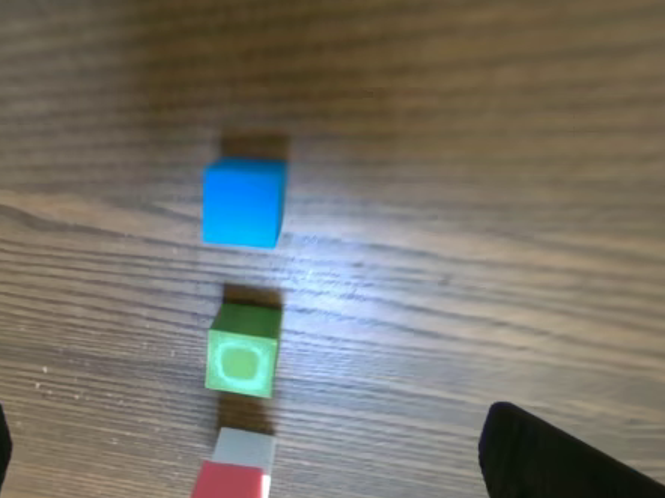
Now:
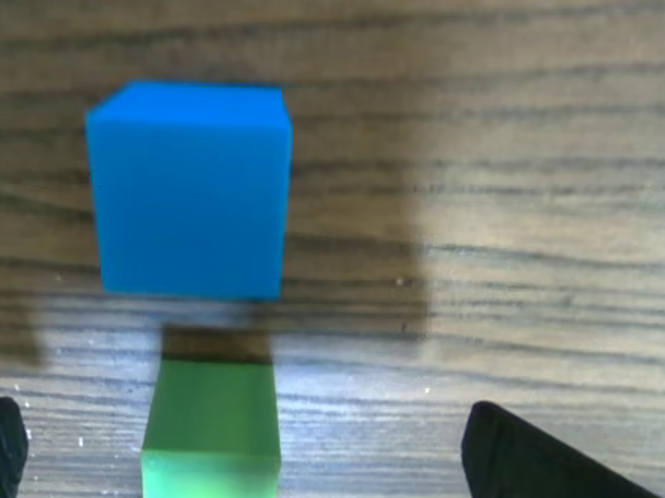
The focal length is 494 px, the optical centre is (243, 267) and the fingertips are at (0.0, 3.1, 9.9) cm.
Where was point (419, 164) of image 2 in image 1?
[354, 201]
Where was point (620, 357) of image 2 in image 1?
[485, 320]
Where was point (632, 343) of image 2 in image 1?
[489, 311]
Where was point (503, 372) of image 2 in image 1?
[415, 325]
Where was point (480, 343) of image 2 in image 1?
[400, 305]
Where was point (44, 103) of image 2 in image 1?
[182, 166]
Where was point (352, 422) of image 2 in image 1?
[329, 352]
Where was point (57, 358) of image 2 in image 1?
[169, 298]
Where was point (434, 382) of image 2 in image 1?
[375, 329]
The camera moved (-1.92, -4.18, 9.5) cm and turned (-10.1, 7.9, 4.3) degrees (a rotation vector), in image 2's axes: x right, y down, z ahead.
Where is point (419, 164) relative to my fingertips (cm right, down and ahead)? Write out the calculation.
In image 1: (354, 201)
Lens distortion: small
With the camera's turn undone = (354, 201) rotated by (10.1, -7.9, -4.3) degrees = (278, 106)
Parallax in x = 278 - 419 = -141 px
Pixels from centre = 278 - 243 = 35 px
Depth = (focal length * move right - pixels from centre * move ahead) / parallax = (494 * (-1.92) - 35 * 9.5) / (-141) = (-948.48 - 332.5) / (-141) = -1280.98 / (-141) = 9.1 cm
Right of the camera = (x - centre x) * depth / focal length = (419 - 243) * 9.1 / 494 = 3.2 cm
Down from the camera = (y - centre y) * depth / focal length = (164 - 267) * 9.1 / 494 = -1.9 cm
Offset = (right, down, depth) - fingertips = (3.2, -1.9, 9.1) - (0.0, 3.1, 9.9) = (3.2, -5.0, -0.8) cm
Between the fingers? no
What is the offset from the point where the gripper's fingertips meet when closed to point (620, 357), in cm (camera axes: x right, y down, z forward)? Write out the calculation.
In image 1: (485, 320)
Lens distortion: small
With the camera's turn undone = (485, 320) rotated by (10.1, -7.9, -4.3) degrees = (405, 217)
Parallax in x = 405 - 620 = -215 px
Pixels from centre = 405 - 243 = 162 px
Depth = (focal length * move right - pixels from centre * move ahead) / parallax = (494 * (-1.92) - 162 * 9.5) / (-215) = (-948.48 - 1539) / (-215) = -2487.48 / (-215) = 11.6 cm
Right of the camera = (x - centre x) * depth / focal length = (620 - 243) * 11.6 / 494 = 8.9 cm
Down from the camera = (y - centre y) * depth / focal length = (357 - 267) * 11.6 / 494 = 2.1 cm
Offset = (right, down, depth) - fingertips = (8.9, 2.1, 11.6) - (0.0, 3.1, 9.9) = (8.9, -1.0, 1.7) cm
Between the fingers? no
